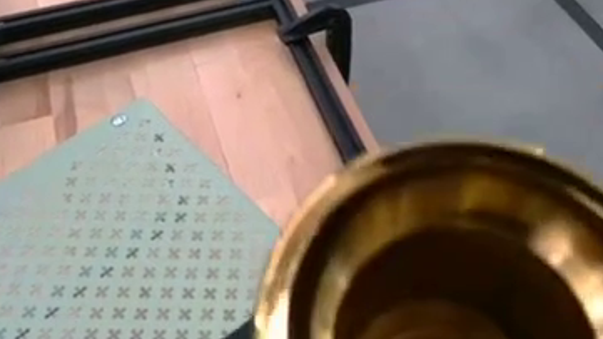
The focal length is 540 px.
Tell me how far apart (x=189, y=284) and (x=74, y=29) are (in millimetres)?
413

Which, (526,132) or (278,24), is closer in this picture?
(278,24)

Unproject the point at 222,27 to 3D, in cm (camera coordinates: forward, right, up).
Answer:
(60.0, -8.3, 15.3)

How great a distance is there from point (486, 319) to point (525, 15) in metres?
1.994

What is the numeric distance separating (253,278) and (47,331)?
103 mm

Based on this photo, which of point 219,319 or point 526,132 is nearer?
point 219,319

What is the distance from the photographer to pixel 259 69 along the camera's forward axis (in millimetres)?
567

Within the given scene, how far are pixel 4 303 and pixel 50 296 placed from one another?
23 millimetres

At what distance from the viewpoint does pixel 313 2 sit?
1.904m

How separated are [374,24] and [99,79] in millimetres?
1405

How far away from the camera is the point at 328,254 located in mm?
73

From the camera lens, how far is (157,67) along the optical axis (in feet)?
1.883

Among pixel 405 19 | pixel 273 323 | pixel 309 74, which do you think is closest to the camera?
pixel 273 323

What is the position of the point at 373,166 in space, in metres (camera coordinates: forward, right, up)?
(0.074, 0.010, 0.000)

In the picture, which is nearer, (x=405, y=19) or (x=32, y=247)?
(x=32, y=247)

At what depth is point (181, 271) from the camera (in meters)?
0.297

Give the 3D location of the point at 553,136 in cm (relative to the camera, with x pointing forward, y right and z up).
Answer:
(154.1, 74.6, 9.9)

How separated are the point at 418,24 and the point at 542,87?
46.6 centimetres

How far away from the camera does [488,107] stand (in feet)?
5.289

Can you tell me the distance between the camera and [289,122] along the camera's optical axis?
527mm

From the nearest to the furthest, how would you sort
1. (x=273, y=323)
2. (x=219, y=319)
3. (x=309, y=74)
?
(x=273, y=323)
(x=219, y=319)
(x=309, y=74)

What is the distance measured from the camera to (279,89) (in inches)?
21.69

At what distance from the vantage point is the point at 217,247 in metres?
0.304
